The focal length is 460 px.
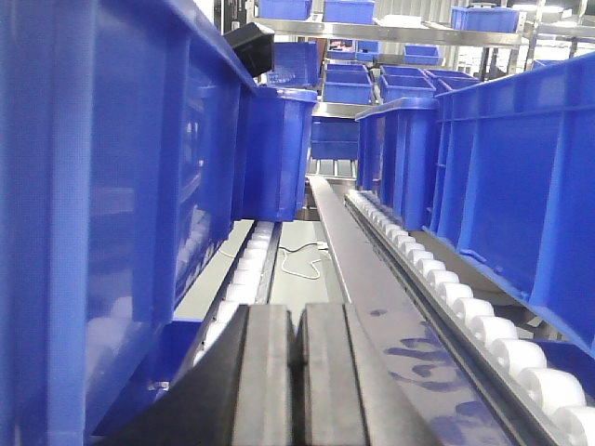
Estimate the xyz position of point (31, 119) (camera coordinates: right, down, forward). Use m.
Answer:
(-0.072, -0.024, 0.127)

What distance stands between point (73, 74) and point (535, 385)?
0.26m

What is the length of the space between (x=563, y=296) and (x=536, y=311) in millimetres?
23

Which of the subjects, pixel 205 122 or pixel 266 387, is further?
pixel 205 122

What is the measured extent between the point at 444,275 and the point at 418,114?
0.742 feet

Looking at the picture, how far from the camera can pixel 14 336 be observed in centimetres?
13.7

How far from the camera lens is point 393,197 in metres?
0.63

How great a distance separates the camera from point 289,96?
487mm

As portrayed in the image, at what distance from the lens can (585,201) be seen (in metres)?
0.27

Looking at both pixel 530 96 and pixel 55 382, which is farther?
pixel 530 96

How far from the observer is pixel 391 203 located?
2.092 feet

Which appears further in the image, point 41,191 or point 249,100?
point 249,100

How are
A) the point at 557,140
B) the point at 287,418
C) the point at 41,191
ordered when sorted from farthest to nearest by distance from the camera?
the point at 557,140, the point at 41,191, the point at 287,418

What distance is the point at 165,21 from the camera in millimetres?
197

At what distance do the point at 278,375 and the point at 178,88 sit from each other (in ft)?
0.58

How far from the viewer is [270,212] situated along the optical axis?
59.6 centimetres

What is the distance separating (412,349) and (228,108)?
23.7cm

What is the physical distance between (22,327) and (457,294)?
321mm

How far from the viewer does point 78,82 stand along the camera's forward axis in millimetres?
132

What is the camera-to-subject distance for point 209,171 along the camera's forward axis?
34.2cm

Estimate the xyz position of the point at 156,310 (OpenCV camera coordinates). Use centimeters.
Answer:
(-6.9, 5.5, 23.9)

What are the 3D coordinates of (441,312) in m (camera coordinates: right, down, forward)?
(0.121, 0.084, 0.357)

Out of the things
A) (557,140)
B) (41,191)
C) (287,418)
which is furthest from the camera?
(557,140)
